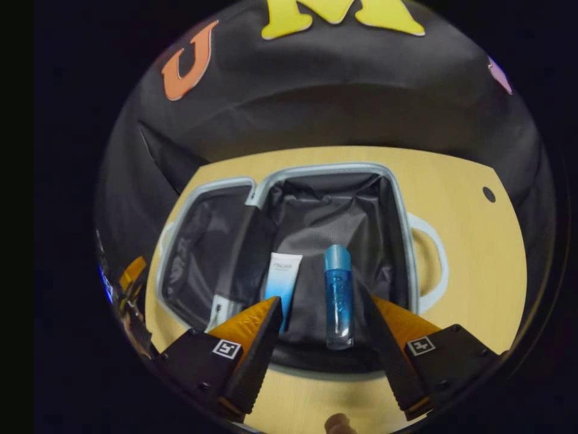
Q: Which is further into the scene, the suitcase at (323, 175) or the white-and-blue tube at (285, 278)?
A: the suitcase
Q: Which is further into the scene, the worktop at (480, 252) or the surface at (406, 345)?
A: the worktop at (480, 252)
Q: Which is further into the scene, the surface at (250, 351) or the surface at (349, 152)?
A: the surface at (349, 152)
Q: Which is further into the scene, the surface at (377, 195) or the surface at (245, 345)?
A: the surface at (377, 195)
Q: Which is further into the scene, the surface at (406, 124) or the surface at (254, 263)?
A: the surface at (406, 124)
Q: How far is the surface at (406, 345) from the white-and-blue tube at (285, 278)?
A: approx. 22.1 cm
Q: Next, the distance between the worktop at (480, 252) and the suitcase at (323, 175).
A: approx. 32.7 cm
